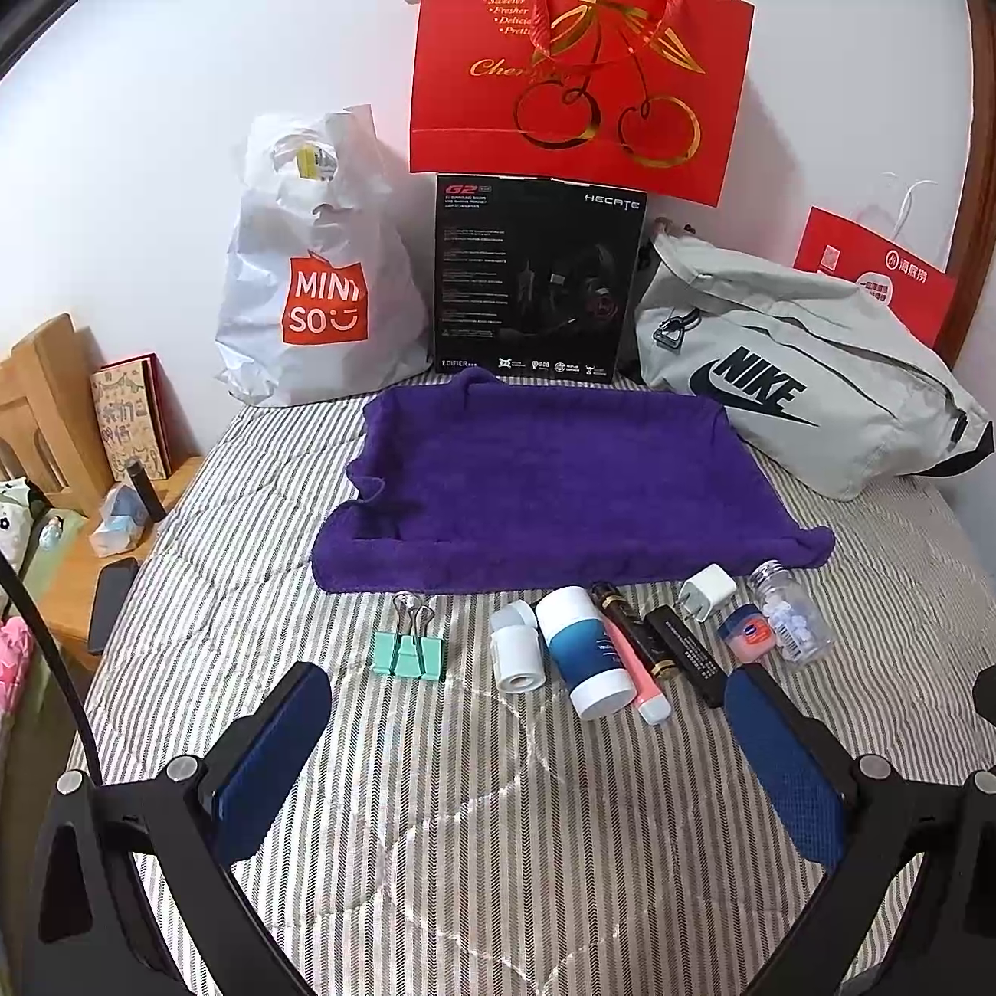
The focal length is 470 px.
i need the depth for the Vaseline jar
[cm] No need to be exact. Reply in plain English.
Roughly 29 cm.
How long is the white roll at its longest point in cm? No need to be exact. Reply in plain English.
6 cm end to end.
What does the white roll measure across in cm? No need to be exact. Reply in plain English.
3 cm or so.
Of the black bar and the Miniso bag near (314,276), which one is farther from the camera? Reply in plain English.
The Miniso bag is more distant.
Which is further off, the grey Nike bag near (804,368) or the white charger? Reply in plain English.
It's the grey Nike bag.
